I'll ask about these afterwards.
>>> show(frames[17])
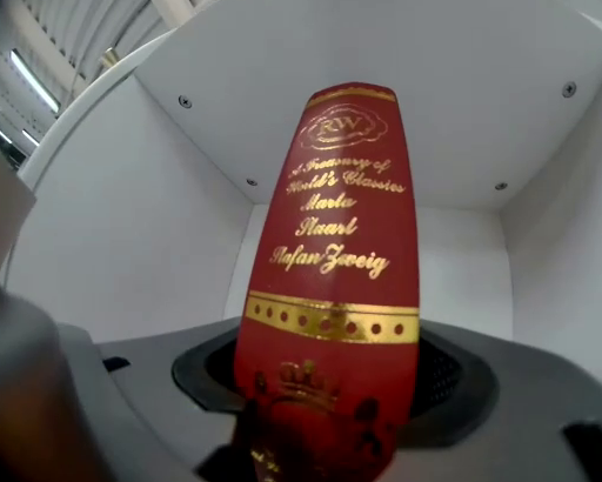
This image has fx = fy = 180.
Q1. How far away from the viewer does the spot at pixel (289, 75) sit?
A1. About 9.6cm

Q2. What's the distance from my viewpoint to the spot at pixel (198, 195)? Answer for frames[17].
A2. About 18.5cm

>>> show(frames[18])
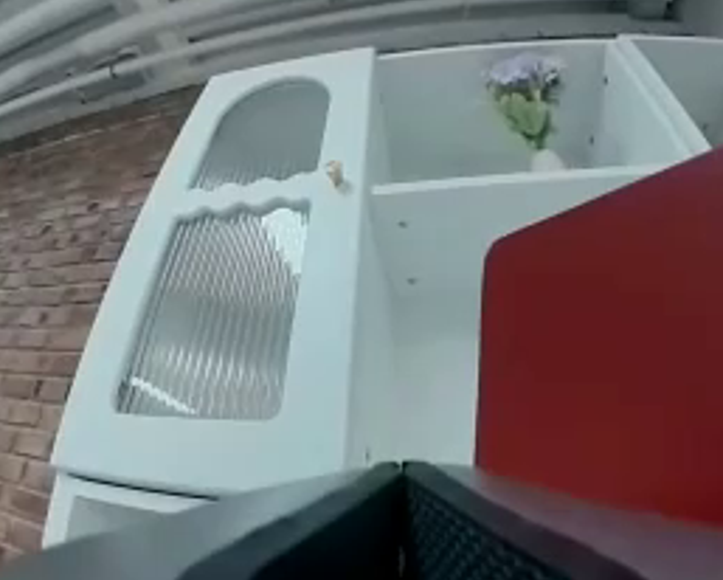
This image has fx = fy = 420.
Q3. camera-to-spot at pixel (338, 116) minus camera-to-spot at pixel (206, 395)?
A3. About 16.2cm

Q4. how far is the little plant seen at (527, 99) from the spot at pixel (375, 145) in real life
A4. About 23.7cm

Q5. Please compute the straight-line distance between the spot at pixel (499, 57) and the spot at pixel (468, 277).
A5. About 36.0cm

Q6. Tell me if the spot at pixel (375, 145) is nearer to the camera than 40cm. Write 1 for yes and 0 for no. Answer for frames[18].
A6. 0

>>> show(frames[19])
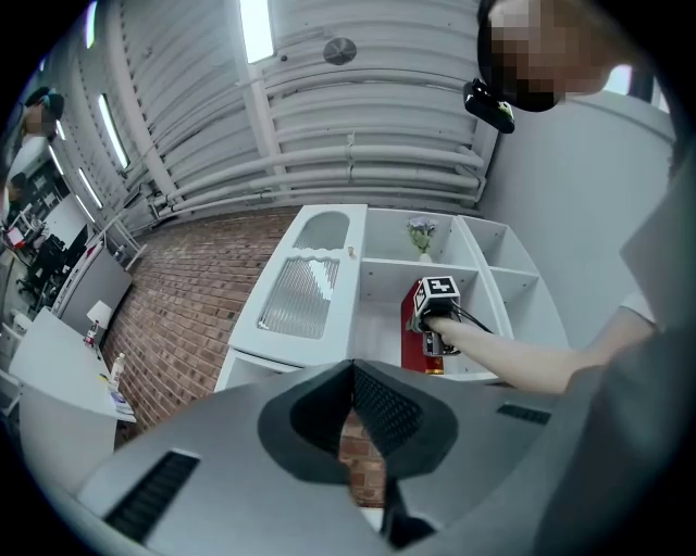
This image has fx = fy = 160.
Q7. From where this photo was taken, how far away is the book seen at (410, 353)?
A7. About 46.4cm

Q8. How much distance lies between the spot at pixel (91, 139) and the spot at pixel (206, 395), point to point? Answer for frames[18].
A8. About 143.9cm

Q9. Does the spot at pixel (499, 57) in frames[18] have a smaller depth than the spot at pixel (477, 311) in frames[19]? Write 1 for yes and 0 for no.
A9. 0

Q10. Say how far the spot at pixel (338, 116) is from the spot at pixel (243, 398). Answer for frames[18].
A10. About 37.4cm

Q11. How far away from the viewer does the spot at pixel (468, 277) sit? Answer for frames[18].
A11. About 58.4cm

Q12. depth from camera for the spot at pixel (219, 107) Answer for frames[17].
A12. About 12.9cm

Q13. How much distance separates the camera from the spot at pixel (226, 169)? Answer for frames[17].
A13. About 20.7cm

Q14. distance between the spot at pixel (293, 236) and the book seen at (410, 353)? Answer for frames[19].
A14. About 56.8cm

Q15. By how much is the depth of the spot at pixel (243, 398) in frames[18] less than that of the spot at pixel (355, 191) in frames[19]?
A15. 88.0cm

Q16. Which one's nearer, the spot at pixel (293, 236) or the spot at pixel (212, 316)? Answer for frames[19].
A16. The spot at pixel (293, 236)

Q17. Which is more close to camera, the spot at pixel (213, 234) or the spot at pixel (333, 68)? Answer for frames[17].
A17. The spot at pixel (333, 68)

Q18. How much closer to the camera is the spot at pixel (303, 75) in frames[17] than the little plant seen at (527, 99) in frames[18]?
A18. 46.0cm

